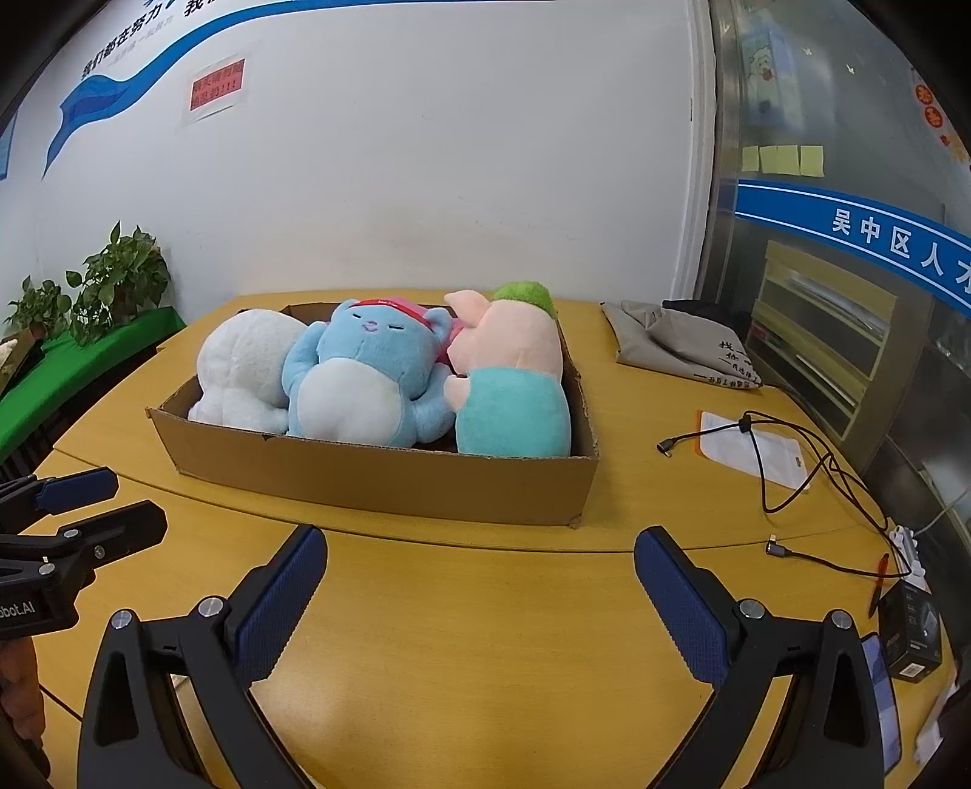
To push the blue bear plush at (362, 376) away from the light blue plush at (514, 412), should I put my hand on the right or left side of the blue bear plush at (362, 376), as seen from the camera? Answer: right
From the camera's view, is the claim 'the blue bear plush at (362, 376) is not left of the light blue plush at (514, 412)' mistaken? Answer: yes
